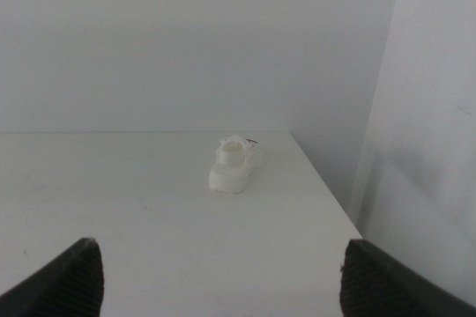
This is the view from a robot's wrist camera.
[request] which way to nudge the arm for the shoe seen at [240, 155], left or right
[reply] I'm going with right.
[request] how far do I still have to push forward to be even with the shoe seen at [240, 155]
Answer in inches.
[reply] 14.4 inches.
